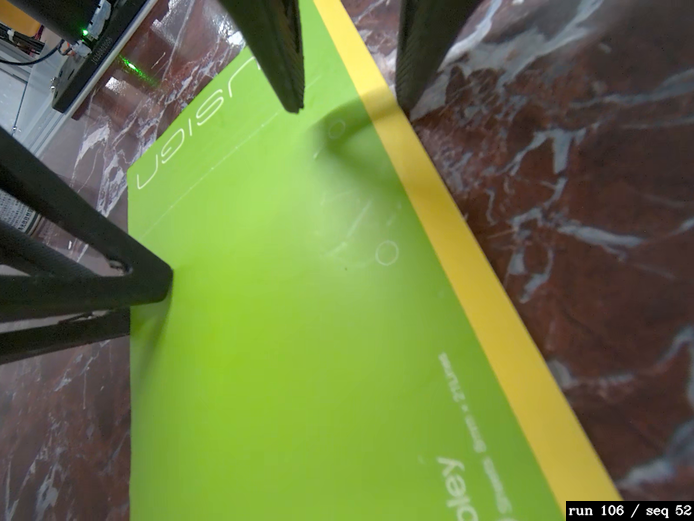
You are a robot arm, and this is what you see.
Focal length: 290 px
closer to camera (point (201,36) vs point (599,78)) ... Point (599,78)
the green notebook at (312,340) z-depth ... 86 mm
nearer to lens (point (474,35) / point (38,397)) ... Point (474,35)
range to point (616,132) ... 65 mm
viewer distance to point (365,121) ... 95 mm
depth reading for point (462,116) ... 85 mm
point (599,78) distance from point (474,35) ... 38 mm
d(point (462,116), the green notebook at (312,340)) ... 76 mm
